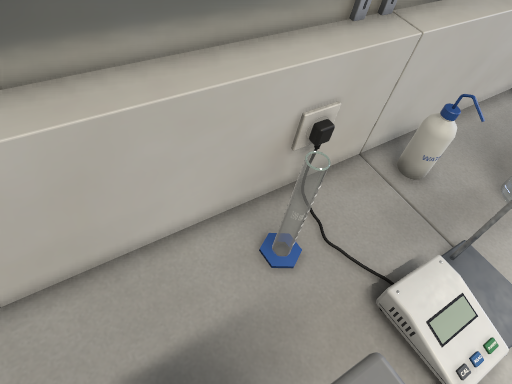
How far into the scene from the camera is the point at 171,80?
18.93 inches

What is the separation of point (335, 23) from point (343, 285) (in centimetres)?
44.2

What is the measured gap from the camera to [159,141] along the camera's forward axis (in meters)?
0.504

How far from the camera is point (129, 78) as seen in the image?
0.470 meters

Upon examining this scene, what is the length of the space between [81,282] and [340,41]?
550mm

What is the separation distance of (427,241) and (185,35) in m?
0.590

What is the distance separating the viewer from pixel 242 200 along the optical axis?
2.451ft

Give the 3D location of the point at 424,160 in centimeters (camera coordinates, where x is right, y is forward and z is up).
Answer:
(35.7, 83.2, 6.7)

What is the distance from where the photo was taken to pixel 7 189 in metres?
0.425

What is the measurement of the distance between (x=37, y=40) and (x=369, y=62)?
0.482m

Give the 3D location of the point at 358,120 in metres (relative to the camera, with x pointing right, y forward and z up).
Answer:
(0.203, 0.779, 0.142)

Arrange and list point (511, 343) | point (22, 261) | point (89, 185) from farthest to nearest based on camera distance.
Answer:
point (511, 343) > point (22, 261) > point (89, 185)

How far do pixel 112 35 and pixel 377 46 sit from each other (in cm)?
40.3

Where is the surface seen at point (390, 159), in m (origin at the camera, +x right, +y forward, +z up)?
(0.312, 0.912, 0.075)

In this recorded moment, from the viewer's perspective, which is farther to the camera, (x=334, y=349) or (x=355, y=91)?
(x=355, y=91)

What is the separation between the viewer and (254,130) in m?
0.604

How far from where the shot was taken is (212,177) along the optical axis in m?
0.632

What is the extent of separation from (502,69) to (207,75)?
0.911 m

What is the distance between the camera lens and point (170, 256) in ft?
2.179

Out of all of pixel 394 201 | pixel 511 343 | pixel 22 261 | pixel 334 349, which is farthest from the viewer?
pixel 394 201

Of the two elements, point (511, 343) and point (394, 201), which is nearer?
point (511, 343)

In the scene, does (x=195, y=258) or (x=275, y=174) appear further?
(x=275, y=174)

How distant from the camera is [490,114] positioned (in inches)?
43.32
